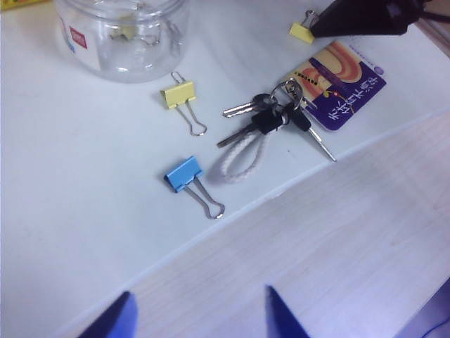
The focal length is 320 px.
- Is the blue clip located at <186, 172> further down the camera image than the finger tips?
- No.
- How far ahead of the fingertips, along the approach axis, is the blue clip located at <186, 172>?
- 136 mm.
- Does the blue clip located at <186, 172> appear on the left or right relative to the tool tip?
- Left.
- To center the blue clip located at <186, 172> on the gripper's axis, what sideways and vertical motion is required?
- Left by 24 mm, down by 34 mm.
